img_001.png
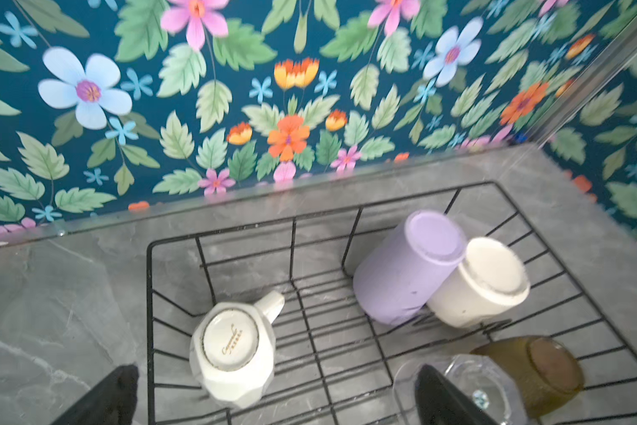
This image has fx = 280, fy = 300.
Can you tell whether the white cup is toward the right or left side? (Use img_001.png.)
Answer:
right
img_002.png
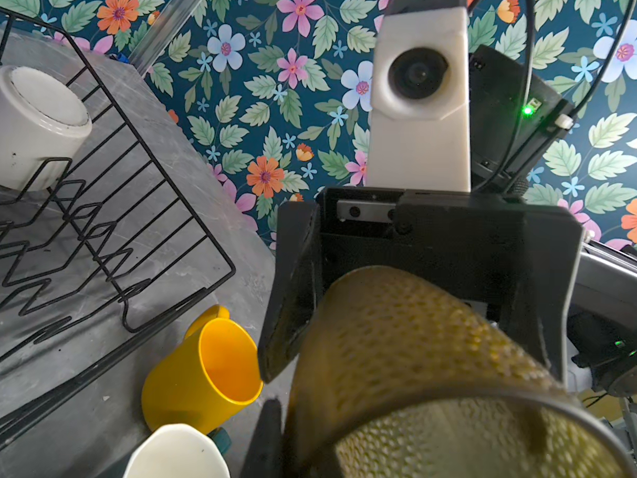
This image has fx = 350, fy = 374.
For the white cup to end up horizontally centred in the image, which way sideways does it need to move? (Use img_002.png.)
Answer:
right
